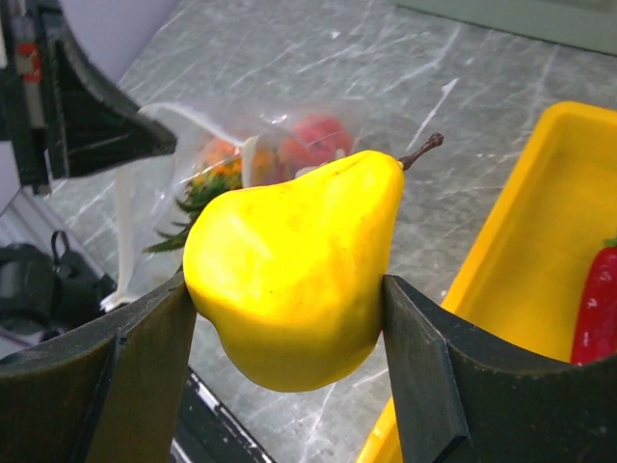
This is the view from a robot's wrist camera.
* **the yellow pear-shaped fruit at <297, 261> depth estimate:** 12.1 centimeters
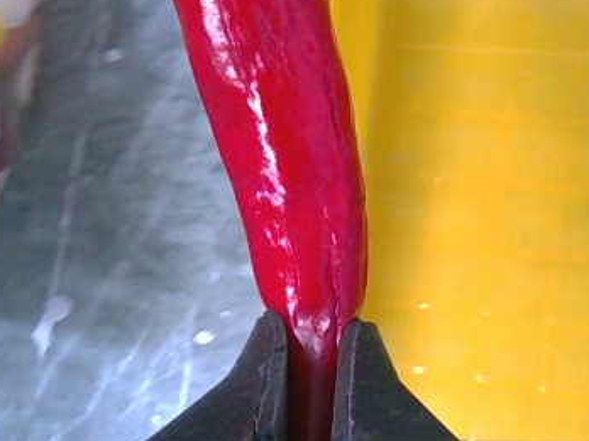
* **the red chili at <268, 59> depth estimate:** 13.8 centimeters
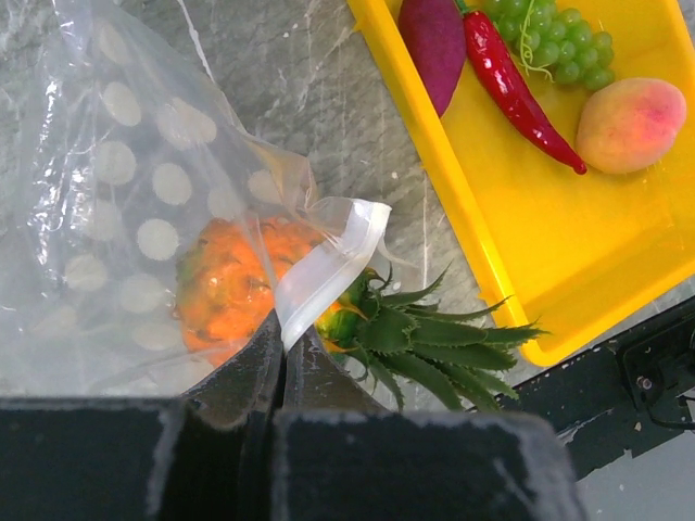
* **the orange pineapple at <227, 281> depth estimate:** 22.6 centimeters
